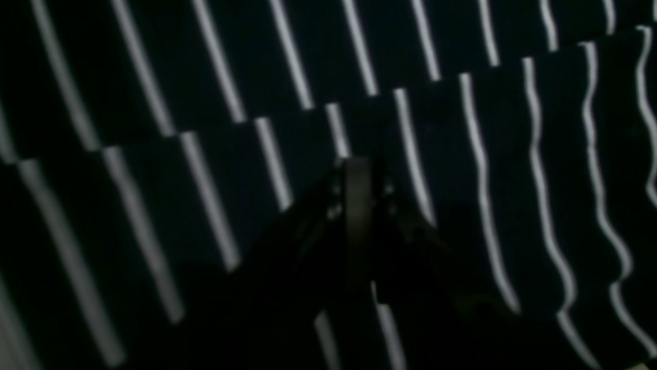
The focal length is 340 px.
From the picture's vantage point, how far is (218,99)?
0.134 m

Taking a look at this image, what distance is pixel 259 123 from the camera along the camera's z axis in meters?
0.136

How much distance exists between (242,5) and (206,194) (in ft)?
0.236

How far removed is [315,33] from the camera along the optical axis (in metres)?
0.136

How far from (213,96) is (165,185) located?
3.9cm

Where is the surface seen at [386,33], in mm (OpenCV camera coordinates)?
(24, -61, 140)

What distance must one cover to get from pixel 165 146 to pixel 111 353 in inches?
3.43

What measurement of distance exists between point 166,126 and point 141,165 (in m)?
0.018

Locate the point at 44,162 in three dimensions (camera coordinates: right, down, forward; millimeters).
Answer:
(-104, -8, 134)

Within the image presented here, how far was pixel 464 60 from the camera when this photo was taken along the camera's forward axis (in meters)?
0.147

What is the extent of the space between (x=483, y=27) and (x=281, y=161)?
0.106 metres

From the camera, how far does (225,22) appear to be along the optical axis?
0.433 ft

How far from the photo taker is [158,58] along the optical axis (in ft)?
0.434

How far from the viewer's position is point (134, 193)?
0.447 feet

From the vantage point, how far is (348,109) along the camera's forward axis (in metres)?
0.139

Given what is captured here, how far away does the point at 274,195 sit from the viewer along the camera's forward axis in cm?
13.8

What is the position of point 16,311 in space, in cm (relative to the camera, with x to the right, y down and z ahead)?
(-12.1, 4.9, 13.9)

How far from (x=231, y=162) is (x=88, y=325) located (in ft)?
0.285
